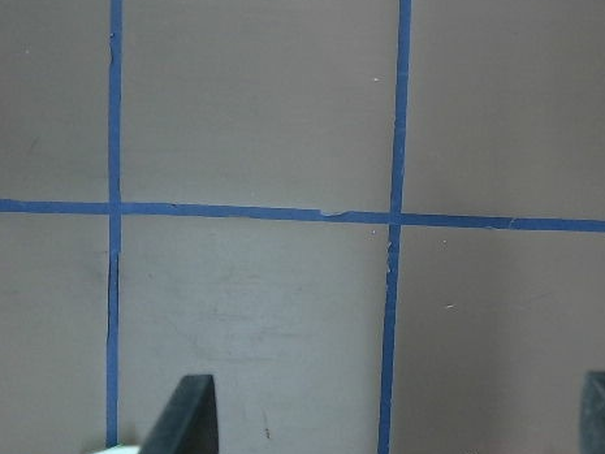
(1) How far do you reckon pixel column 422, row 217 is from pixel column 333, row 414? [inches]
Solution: Close to 7.3 inches.
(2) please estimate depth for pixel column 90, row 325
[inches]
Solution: It's about 21.2 inches away.
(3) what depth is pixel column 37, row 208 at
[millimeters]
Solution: The camera is 537 millimeters from pixel column 37, row 208.
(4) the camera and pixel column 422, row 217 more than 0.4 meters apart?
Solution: yes
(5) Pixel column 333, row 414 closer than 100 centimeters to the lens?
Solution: yes
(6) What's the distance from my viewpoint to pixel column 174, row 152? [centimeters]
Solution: It's 52.3 centimeters away.
